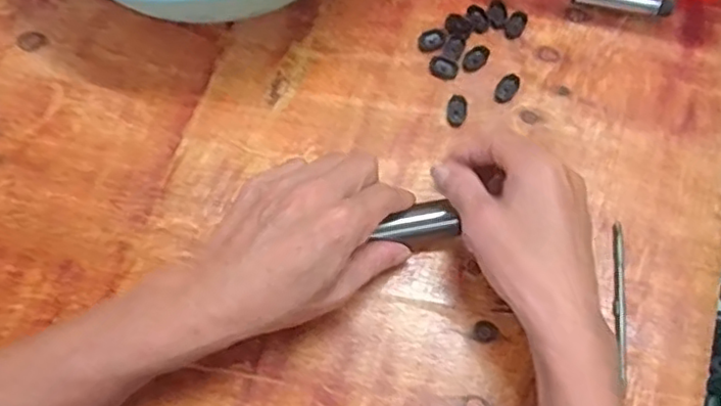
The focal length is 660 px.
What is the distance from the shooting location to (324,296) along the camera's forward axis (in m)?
0.374

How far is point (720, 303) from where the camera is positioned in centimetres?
43.5

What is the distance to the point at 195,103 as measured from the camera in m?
0.482

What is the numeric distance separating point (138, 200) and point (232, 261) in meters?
0.134

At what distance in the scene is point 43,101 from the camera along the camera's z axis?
1.589ft

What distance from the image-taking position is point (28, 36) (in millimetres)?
503

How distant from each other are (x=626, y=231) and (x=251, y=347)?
0.266 meters

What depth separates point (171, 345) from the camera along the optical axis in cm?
35.3

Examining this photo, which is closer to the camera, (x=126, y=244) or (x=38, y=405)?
(x=38, y=405)

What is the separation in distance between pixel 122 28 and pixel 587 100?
0.352m

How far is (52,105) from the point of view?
1.588ft

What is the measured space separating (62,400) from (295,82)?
0.257 m

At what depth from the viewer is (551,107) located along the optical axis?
477mm

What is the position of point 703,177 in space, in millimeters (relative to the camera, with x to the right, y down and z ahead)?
(246, -18, 454)

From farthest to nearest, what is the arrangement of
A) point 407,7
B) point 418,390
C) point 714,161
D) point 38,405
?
1. point 407,7
2. point 714,161
3. point 418,390
4. point 38,405

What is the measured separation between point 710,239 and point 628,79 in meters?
0.133

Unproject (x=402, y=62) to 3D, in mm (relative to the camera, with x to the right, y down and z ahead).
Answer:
(33, -104, 491)

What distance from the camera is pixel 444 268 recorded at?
442 mm

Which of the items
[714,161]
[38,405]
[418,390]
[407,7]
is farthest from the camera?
[407,7]

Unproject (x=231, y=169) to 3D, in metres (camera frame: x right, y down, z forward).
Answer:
(-0.089, -0.023, 0.464)

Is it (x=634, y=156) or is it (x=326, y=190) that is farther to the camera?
(x=634, y=156)

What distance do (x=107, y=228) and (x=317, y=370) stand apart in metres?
0.171
